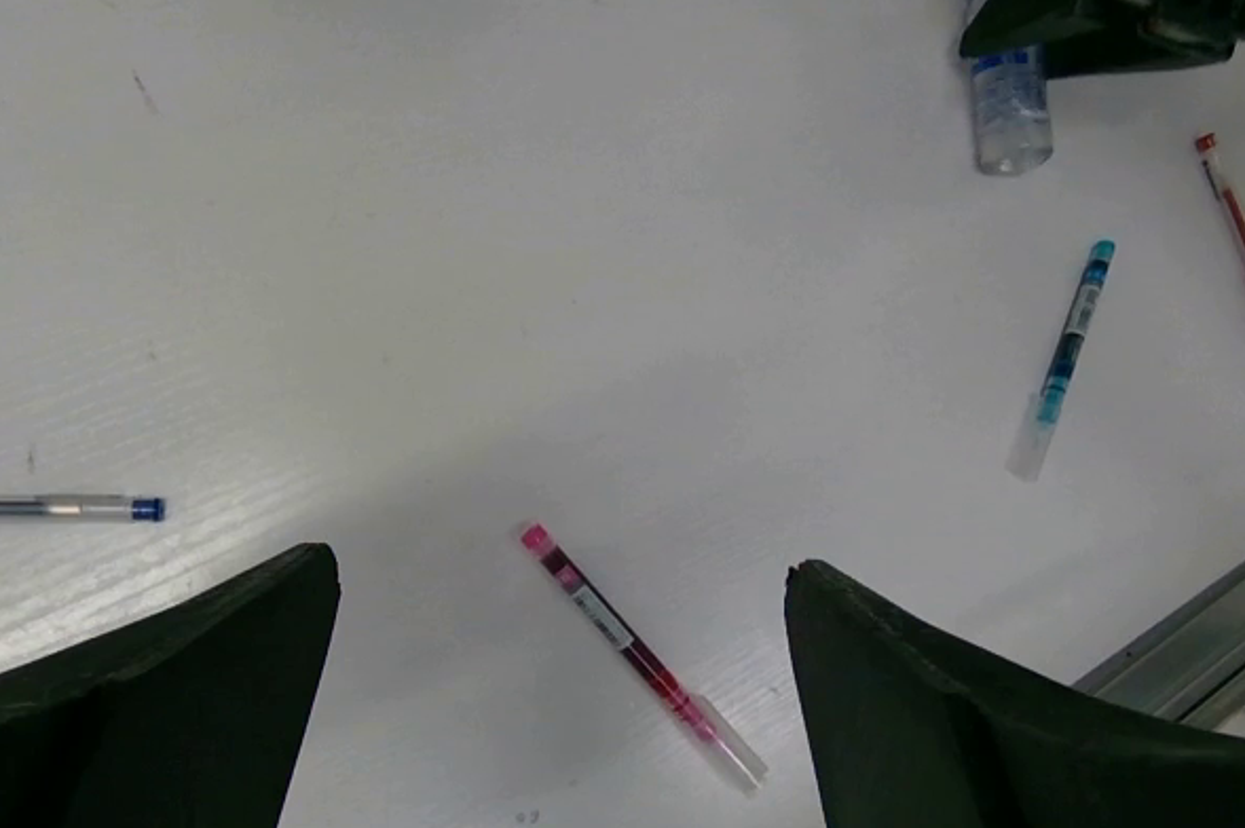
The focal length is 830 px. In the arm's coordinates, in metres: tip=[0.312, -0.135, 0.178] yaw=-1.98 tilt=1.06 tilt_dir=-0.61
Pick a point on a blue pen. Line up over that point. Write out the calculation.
Blue pen: pixel (1043, 415)
Where the gripper would land: (424, 581)
Error right in the picture: about 0.299 m
Error up in the picture: about 0.086 m
Picture right, in the arm's axes = (cos(yaw), sin(yaw)) = (cos(-1.98), sin(-1.98)) = (-0.398, -0.917)
Picture up, in the arm's axes = (-sin(yaw), cos(yaw)) = (0.917, -0.398)
Move = error right * picture right + error up * picture up = 0.299 * (-0.398, -0.917) + 0.086 * (0.917, -0.398) = (-0.040, -0.308) m
New position = tip + move = (0.312, -0.135) + (-0.040, -0.308) = (0.272, -0.443) m
Length of the move = sqrt((-0.040)^2 + (-0.308)^2) = 0.311 m
Lined up before the move (within 0.02 m)? 0.311 >= 0.02, so no
